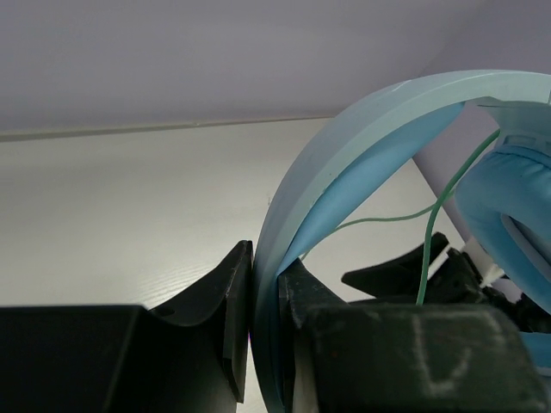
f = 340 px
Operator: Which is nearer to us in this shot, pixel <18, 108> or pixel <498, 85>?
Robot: Pretty sure it's pixel <498, 85>.
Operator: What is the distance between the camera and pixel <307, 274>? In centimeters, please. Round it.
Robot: Around 10 cm.
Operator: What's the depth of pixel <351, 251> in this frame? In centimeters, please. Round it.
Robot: I'd say 66 cm.
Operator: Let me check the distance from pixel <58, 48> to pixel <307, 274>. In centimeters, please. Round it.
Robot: Looks like 51 cm.
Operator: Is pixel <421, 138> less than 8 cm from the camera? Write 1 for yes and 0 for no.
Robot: 0
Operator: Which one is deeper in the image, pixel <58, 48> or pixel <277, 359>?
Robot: I'd go with pixel <58, 48>.
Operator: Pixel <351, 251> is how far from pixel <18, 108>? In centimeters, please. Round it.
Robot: About 60 cm apart.
